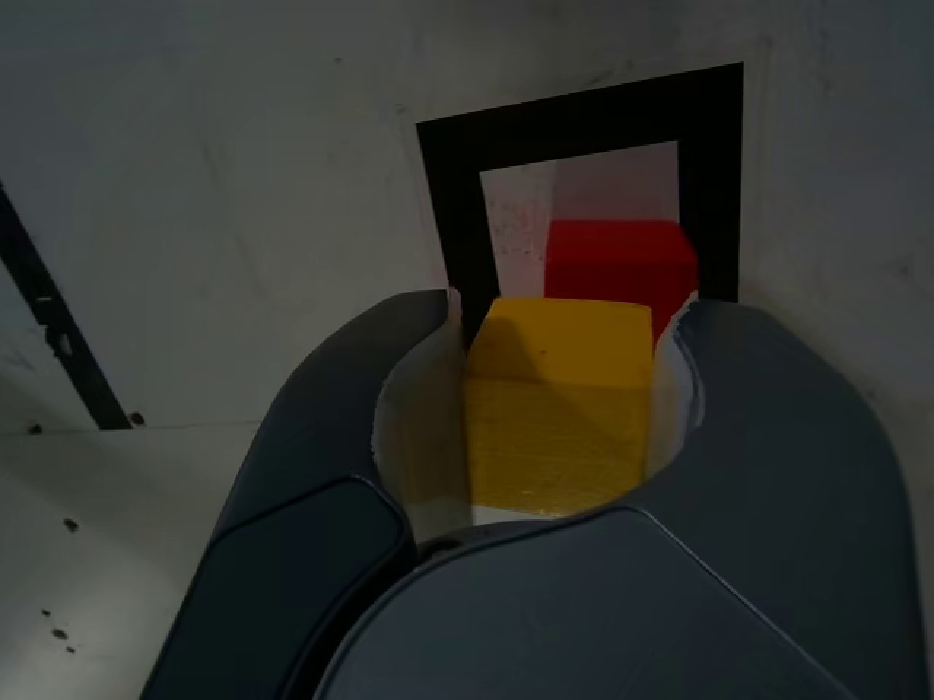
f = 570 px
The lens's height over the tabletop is 0.191 m.
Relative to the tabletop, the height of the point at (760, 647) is 0.153 m.
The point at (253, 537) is 0.145 m above the tabletop.
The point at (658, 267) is 0.045 m above the tabletop.
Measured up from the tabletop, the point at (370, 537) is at 0.143 m.
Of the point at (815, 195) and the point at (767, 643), the point at (815, 195) is lower.
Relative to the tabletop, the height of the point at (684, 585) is 0.148 m.
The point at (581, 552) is 0.145 m above the tabletop.
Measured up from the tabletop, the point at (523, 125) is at 0.000 m.
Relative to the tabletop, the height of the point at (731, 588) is 0.148 m.
